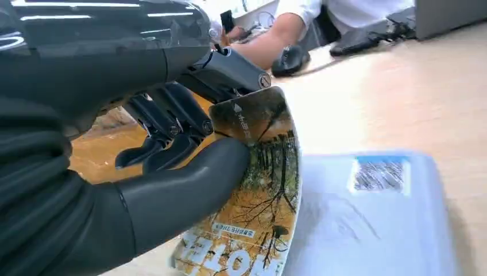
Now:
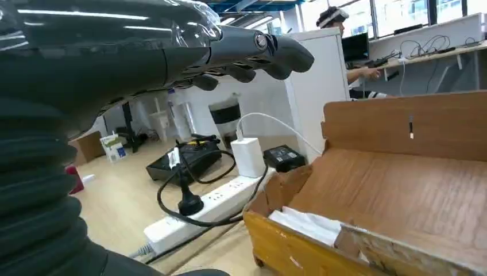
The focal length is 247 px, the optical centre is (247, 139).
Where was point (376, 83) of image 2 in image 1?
hidden
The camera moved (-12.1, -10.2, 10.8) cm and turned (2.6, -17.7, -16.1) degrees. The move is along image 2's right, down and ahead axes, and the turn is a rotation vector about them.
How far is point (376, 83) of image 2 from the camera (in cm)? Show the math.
Match in image 1: hidden, so can't triangulate
Depth ≈ 222.5 cm
